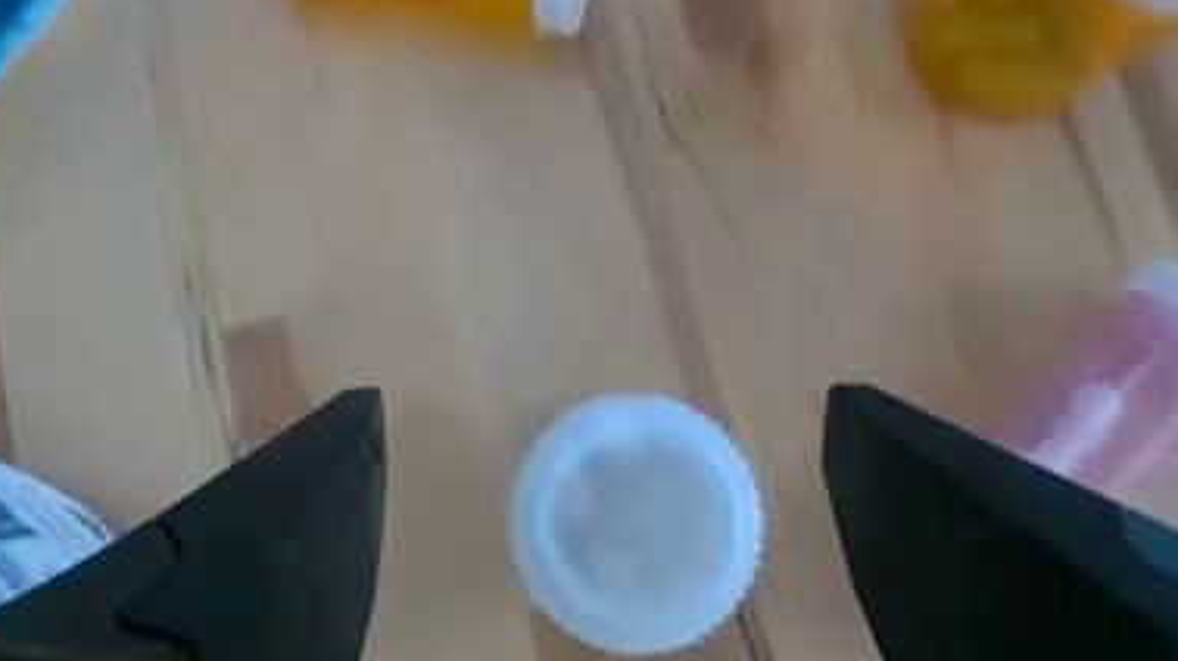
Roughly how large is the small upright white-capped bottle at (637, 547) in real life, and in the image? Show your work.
Physical size ≈ 3.1 cm
Endpoints: (637, 394), (637, 656)
Size in pixels = 656 − 394 = 262 px
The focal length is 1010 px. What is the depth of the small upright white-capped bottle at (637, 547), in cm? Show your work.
Depth = focal length × physical size / size in pixels = 1010 × 3.1 / 262 = 12.0 cm
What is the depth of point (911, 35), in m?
0.185
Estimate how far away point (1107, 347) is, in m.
0.166
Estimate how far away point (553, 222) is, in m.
0.187
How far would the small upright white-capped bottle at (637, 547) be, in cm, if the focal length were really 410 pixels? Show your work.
Depth = focal length × physical size / size in pixels = 410 × 3.1 / 262 = 4.9 cm
